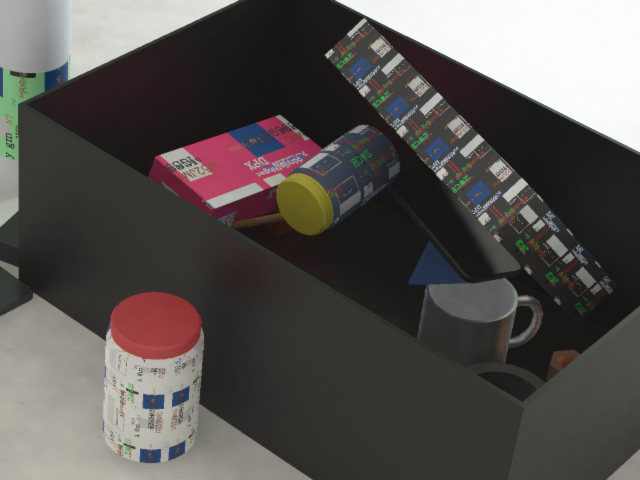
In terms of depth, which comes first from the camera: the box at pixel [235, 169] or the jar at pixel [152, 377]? The jar, it seems.
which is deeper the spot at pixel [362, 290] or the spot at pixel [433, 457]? I'd go with the spot at pixel [362, 290].
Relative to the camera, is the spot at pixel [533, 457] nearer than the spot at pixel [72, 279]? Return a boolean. True
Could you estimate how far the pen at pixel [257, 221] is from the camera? 182 cm from the camera.
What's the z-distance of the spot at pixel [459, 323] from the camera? 172 cm from the camera.
